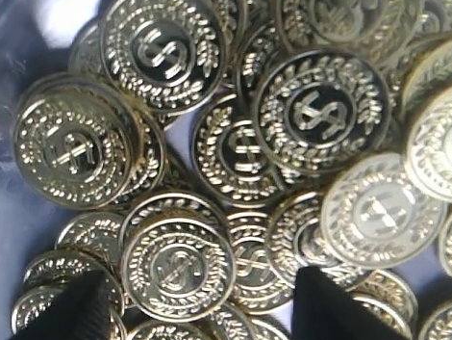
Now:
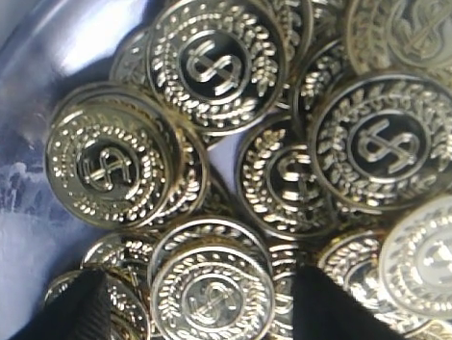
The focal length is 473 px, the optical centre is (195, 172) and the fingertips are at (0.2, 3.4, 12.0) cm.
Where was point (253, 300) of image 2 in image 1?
[215, 265]
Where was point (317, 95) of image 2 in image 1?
[256, 74]
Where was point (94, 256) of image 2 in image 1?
[67, 236]
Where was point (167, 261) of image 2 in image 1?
[134, 235]
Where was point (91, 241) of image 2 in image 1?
[63, 222]
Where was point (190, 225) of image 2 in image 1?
[153, 200]
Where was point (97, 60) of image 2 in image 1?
[55, 52]
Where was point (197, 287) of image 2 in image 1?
[163, 257]
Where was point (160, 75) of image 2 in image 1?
[114, 63]
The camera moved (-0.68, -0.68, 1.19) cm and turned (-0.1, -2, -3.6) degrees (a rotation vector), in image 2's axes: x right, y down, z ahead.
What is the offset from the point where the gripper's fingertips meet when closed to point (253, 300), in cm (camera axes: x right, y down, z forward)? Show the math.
In image 1: (215, 265)
Lens distortion: small
Without the rotation = (215, 265) rotated by (0.1, 2, 3.6) degrees = (226, 266)
Disparity in y = 266 − 300 = -34 px
Pixels from centre = 266 − 172 = 94 px
Depth = (focal length × move down − pixels from centre × move ahead) / disparity = (473 × (-0.68) − 94 × 1.19) / (-34) = (-321.64 − 111.86) / (-34) = -433.5 / (-34) = 12.8 cm
Right of the camera = (x − centre x) × depth / focal length = (253 − 195) × 12.8 / 473 = 1.6 cm
Down from the camera = (y − centre y) × depth / focal length = (300 − 172) × 12.8 / 473 = 3.5 cm
Offset = (right, down, depth) − fingertips = (1.6, 3.5, 12.8) − (0.2, 3.4, 12.0) = (1.4, 0.1, 0.8) cm
Between the fingers? maybe
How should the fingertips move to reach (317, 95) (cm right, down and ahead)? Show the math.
In image 1: (256, 74)
Lens distortion: small
Without the rotation = (256, 74) rotated by (0.1, 2, 3.6) degrees = (279, 77)
Disparity in x = 279 − 317 = -38 px
Pixels from centre = 279 − 195 = 84 px
Depth = (focal length × move right − pixels from centre × move ahead) / disparity = (473 × (-0.68) − 84 × 1.19) / (-38) = (-321.64 − 99.96) / (-38) = -421.6 / (-38) = 11.1 cm
Right of the camera = (x − centre x) × depth / focal length = (317 − 195) × 11.1 / 473 = 2.9 cm
Down from the camera = (y − centre y) × depth / focal length = (95 − 172) × 11.1 / 473 = -1.8 cm
Offset = (right, down, depth) − fingertips = (2.9, -1.8, 11.1) − (0.2, 3.4, 12.0) = (2.7, -5.2, -0.9) cm
Between the fingers? no
